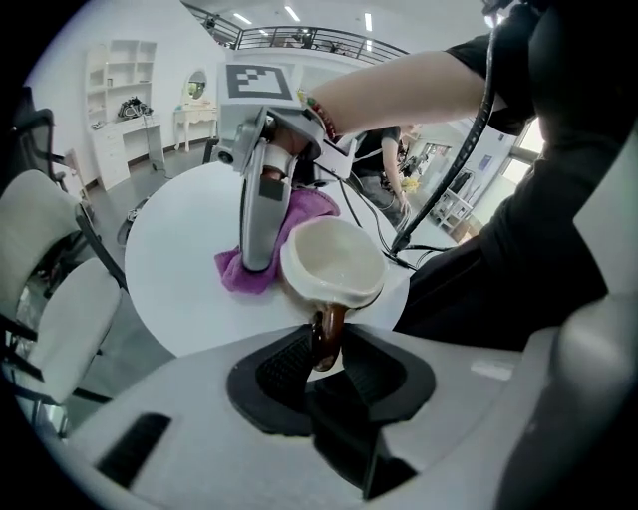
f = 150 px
**Give me the depth of the surface at (284, 176). In inches, please. Leave out the unit.**
5.1

**Which is the closer of the two, the surface at (258, 215) or the surface at (315, 167)?**
surface at (258, 215)

**what is distance of the surface at (198, 199) to the camera
In inches, please. Leave out the unit.**
7.6

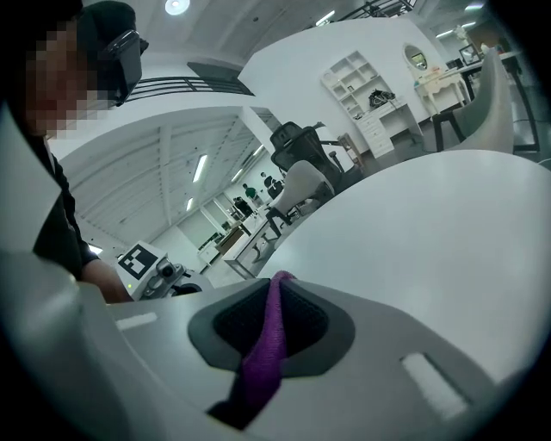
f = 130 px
**Give me the depth of the surface at (279, 260). In inches, please. Leave out the unit.**
10.6

**Which is the closer of the two, the surface at (197, 241) or the surface at (393, 204)?**
surface at (393, 204)

**what is distance of the surface at (344, 249) to the camera
In inches, please. Leave out the unit.**
6.8

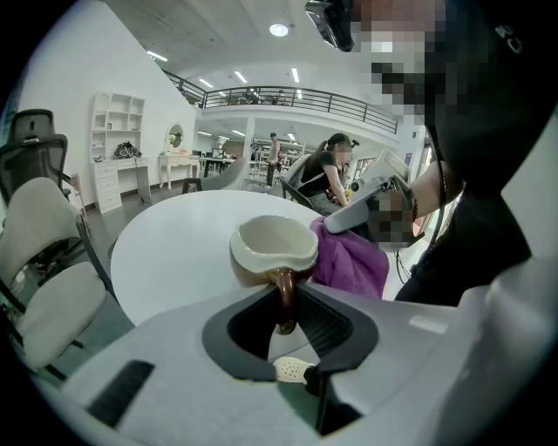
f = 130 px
**Give me the depth of the brown handle at (284, 295). In inches, please. Leave out the unit.**
3.5

**Which is the closer of the two, the surface at (275, 115) or the surface at (246, 267)?**
surface at (246, 267)

**what is distance of the surface at (180, 179) to the camera
In inches, please. Leave out the unit.**
108.1

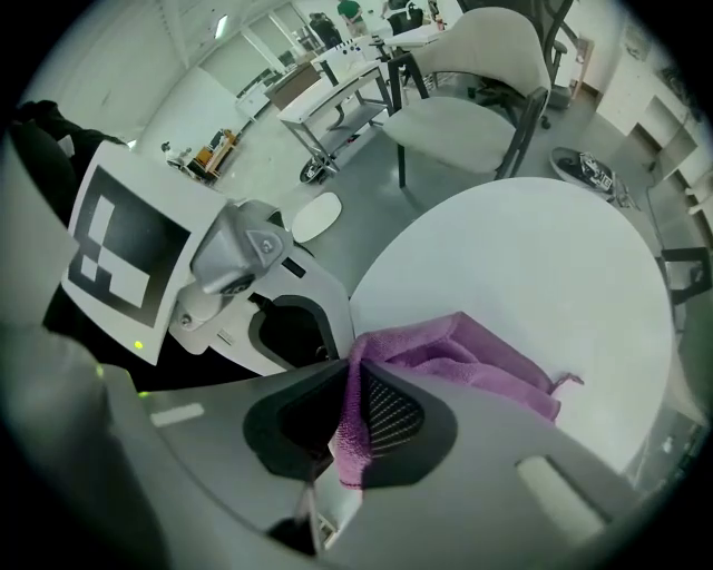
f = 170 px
**Give me the depth of the surface at (393, 168). In inches, please. Leave out the unit.**
34.9

**Which is the closer of the two, the surface at (371, 195) or the surface at (409, 139)?**
surface at (409, 139)

**what is distance of the surface at (333, 265) to the camera
In inches, please. Leave out the unit.**
36.0

